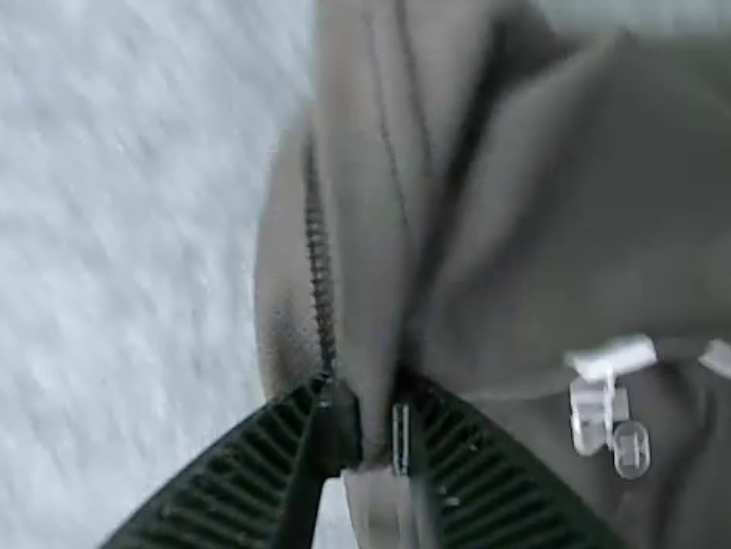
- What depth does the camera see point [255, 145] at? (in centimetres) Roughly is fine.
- Roughly 20 centimetres.
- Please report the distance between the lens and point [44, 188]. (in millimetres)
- Roughly 202 millimetres.
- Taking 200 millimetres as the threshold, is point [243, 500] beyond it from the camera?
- No.
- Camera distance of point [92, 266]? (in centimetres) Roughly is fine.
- Roughly 21 centimetres.
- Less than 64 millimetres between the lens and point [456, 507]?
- No.
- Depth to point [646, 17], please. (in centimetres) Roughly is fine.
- Roughly 18 centimetres.
